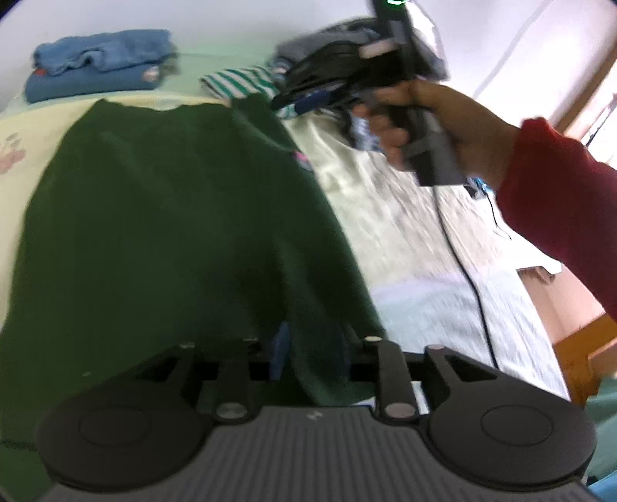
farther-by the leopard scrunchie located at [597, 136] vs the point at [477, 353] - Leopard scrunchie not found
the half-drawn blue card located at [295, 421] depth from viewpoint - Can't see any half-drawn blue card
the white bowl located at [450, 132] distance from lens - No white bowl in view
can see the bed - True
